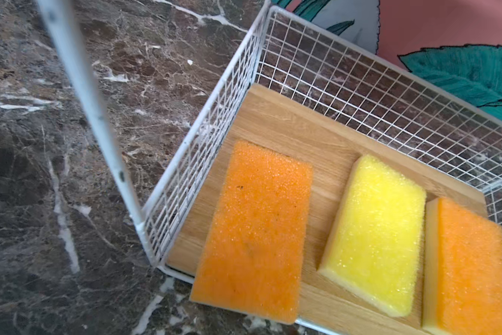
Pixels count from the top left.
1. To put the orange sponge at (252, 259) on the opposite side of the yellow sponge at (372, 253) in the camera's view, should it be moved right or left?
right
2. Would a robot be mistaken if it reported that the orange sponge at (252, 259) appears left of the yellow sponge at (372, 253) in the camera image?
no
